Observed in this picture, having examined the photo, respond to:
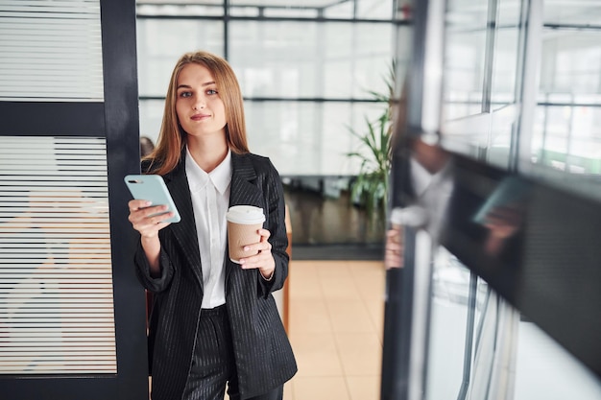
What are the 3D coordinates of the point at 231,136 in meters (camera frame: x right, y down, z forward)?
(-0.21, -0.20, 1.64)

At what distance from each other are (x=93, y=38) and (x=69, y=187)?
416 millimetres

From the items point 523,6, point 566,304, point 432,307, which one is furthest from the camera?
point 432,307

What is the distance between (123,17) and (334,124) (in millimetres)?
4032

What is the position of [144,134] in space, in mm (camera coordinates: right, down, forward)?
(-1534, -642, 5219)

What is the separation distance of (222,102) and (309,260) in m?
3.96

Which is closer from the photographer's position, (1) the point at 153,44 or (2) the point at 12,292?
(2) the point at 12,292

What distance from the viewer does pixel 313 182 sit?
5.37 m

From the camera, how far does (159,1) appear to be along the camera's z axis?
5.00m

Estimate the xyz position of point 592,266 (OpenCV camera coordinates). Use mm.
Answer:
(153, 35, 278)

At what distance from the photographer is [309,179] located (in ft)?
17.6

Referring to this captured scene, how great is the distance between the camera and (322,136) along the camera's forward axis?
17.5ft

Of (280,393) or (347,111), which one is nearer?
(280,393)

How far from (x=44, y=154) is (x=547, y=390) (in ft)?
4.59

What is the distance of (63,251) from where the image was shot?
5.02ft

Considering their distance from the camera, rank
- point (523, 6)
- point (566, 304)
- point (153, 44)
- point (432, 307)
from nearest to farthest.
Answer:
point (566, 304) → point (523, 6) → point (432, 307) → point (153, 44)

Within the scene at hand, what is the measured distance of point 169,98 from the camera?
1.56m

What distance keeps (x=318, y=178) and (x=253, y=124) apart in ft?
2.77

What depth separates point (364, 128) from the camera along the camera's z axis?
5.31 m

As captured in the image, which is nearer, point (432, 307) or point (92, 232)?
point (432, 307)

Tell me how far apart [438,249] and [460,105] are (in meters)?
0.27

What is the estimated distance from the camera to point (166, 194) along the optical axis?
126cm

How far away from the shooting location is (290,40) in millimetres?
5188
